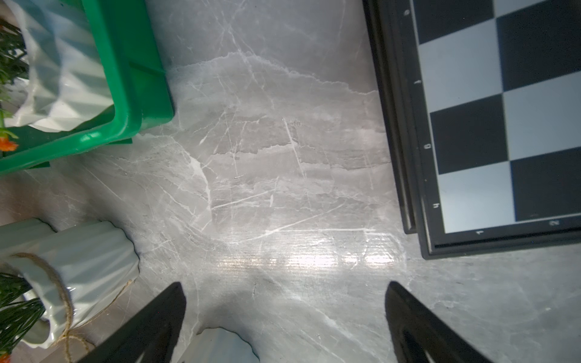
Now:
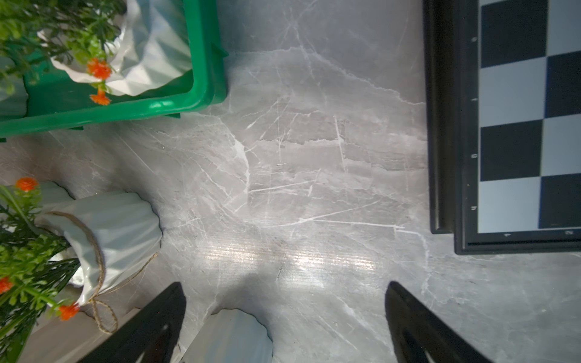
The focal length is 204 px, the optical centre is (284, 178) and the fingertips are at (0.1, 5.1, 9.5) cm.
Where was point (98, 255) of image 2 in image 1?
[61, 292]
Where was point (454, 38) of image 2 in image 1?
[385, 13]
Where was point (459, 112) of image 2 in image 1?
[403, 97]
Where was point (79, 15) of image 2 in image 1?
out of view
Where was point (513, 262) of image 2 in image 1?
[503, 257]
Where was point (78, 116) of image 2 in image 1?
[20, 158]
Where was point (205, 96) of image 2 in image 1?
[129, 122]
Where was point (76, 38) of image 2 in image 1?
out of view
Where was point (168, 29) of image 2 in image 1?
[84, 59]
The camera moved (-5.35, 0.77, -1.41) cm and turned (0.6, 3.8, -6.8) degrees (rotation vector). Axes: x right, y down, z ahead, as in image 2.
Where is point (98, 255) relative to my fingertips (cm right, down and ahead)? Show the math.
Match in image 1: (61, 292)
Lens distortion: small
Corrected for the turn = (61, 292) rotated by (-0.6, -3.8, 6.8) degrees = (14, 274)
Parallax in x = 14 - 98 = -84 px
Pixels from centre = 14 - 284 = -270 px
Depth = (focal length * move right - pixels from centre * move ahead) / parallax = (204 * (-5.35) - (-270) * (-1.41)) / (-84) = (-1091.4 - 380.7) / (-84) = -1472.1 / (-84) = 17.5 cm
Right of the camera ≈ -16.1 cm
Down from the camera ≈ 6.2 cm
From the fingertips = (right, down, depth) - fingertips = (-16.1, 6.2, 17.5) - (0.1, 5.1, 9.5) = (-16.2, 1.1, 8.0) cm
Would closing now pinch that exact spot? no
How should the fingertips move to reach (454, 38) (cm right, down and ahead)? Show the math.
Match in image 1: (385, 13)
Lens distortion: small
Corrected for the turn = (385, 13) rotated by (-0.6, -3.8, 6.8) degrees = (386, 34)
Parallax in x = 386 - 454 = -68 px
Pixels from centre = 386 - 284 = 102 px
Depth = (focal length * move right - pixels from centre * move ahead) / parallax = (204 * (-5.35) - 102 * (-1.41)) / (-68) = (-1091.4 - (-143.82)) / (-68) = -947.58 / (-68) = 13.9 cm
Right of the camera ≈ 11.6 cm
Down from the camera ≈ -8.9 cm
From the fingertips = (right, down, depth) - fingertips = (11.6, -8.9, 13.9) - (0.1, 5.1, 9.5) = (11.5, -14.0, 4.4) cm
Would closing now pinch that exact spot? no
